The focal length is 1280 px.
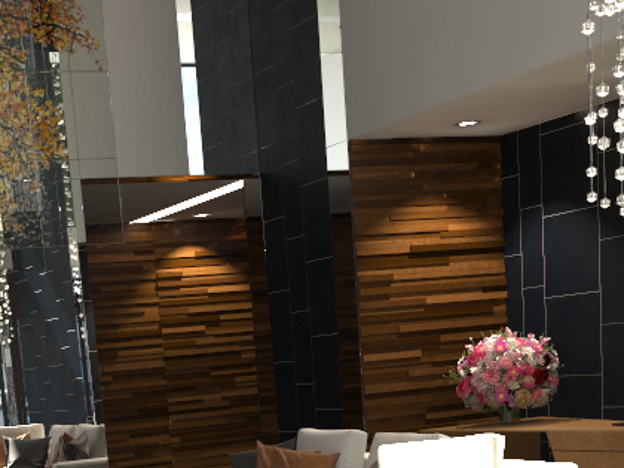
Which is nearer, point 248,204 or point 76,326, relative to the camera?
point 76,326

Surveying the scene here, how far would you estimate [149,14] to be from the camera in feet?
34.7

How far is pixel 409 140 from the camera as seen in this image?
32.6 ft

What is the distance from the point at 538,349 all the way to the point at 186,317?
17.5ft

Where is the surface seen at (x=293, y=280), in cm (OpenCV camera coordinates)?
(-14, 35, 1045)

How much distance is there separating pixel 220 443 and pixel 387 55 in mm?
5616

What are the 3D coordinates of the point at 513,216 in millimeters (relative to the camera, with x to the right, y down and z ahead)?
(1477, -93, 10174)

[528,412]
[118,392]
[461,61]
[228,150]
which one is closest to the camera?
[461,61]

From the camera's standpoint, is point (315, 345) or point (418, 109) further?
point (315, 345)

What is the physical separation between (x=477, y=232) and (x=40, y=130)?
331 centimetres

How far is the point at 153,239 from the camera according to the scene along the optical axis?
13.5 meters

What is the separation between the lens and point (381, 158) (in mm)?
9828

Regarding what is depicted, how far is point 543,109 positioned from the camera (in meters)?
9.36

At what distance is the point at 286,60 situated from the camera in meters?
10.5

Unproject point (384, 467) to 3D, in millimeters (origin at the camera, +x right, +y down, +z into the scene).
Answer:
(379, 1139, 6499)

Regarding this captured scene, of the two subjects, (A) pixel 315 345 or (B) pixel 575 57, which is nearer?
(B) pixel 575 57

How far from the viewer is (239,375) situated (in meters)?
13.8

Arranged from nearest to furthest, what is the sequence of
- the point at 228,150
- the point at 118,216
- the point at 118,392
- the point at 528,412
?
the point at 118,216 < the point at 528,412 < the point at 228,150 < the point at 118,392

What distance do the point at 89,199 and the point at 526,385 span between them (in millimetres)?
3251

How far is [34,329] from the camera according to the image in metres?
9.82

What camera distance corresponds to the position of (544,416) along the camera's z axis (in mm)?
9805

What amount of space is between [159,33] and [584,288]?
3.78 m

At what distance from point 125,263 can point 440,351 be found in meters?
4.51
